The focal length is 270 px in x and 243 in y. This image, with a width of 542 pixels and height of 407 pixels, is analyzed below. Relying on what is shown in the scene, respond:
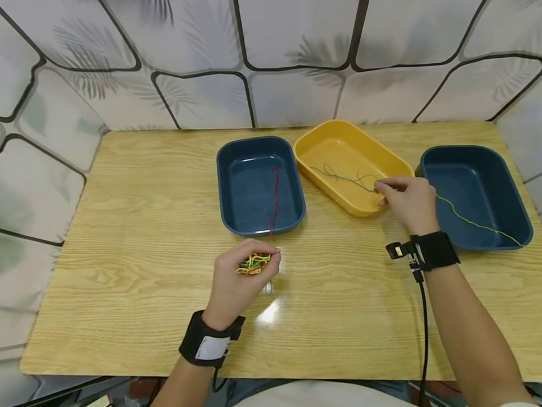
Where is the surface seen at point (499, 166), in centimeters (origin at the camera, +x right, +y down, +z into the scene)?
(46.9, -8.4, 54.8)

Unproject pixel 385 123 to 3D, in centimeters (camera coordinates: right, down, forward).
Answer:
(29.1, -22.3, 68.0)

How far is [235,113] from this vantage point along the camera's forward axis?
62.4 centimetres

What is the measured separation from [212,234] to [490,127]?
72.6 cm

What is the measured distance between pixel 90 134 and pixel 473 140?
0.93 m

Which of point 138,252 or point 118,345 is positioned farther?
point 138,252

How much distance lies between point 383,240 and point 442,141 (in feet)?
1.10

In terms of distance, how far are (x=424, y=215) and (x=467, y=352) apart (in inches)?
8.00

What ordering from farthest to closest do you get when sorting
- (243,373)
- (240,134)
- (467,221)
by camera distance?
1. (240,134)
2. (467,221)
3. (243,373)

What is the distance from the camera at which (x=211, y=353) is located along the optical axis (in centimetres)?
34.9

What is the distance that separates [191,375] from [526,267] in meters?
0.62

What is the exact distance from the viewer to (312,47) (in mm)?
474

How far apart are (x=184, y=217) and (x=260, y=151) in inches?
9.21

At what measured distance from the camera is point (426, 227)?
1.311 feet

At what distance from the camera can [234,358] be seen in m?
0.47

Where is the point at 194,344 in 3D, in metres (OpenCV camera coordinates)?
(-0.098, 0.200, 0.349)

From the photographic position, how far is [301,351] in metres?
0.47

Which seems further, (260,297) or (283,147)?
(283,147)

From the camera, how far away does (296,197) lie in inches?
23.37

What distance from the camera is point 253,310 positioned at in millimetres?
503

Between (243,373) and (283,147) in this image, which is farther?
(283,147)

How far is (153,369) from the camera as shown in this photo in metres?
0.48

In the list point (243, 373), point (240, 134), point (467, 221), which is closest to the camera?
point (243, 373)
